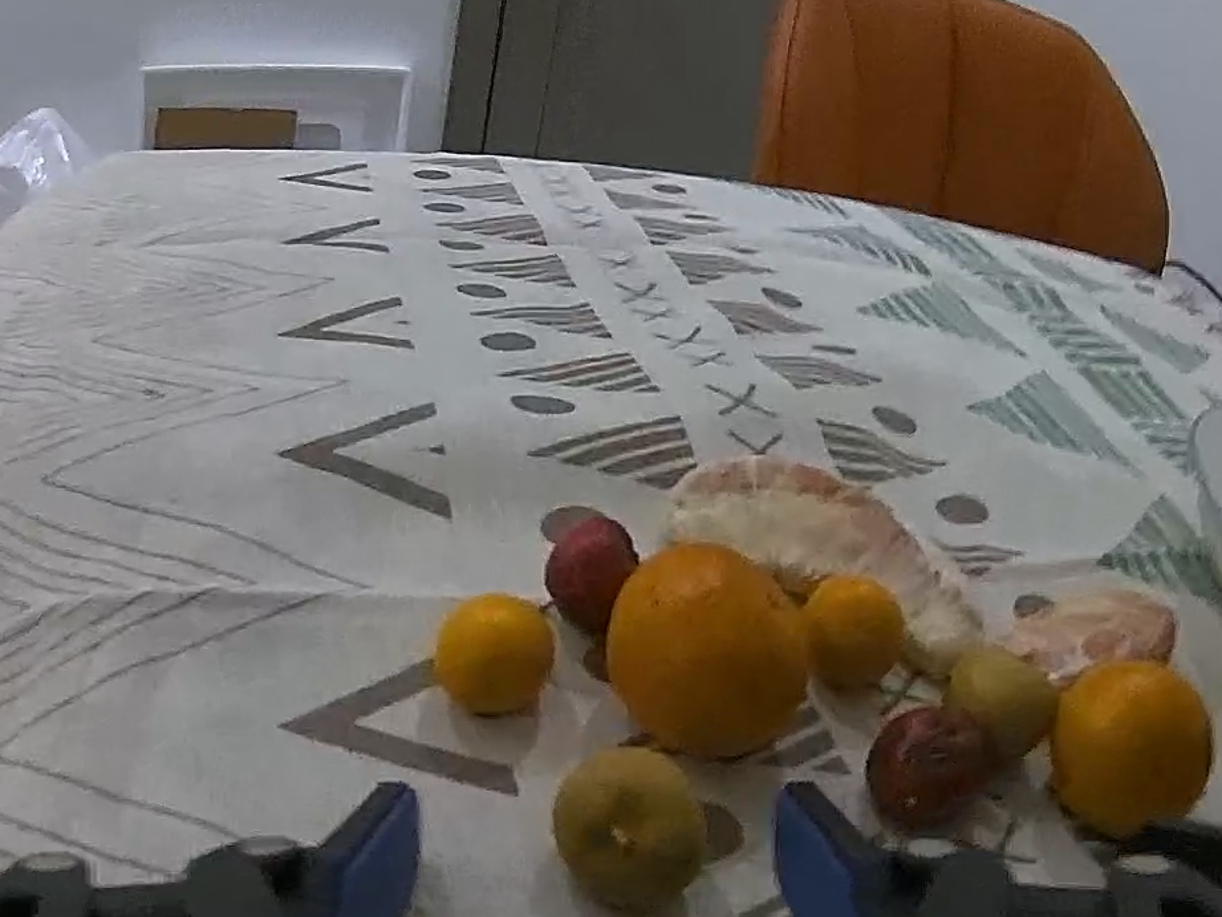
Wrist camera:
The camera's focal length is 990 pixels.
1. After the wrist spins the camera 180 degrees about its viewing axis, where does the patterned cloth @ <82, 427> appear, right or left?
Right
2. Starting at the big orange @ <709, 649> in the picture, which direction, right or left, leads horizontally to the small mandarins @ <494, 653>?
Left
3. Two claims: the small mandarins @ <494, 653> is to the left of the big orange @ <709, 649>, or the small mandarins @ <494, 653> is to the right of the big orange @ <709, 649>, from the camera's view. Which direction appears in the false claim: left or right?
Right
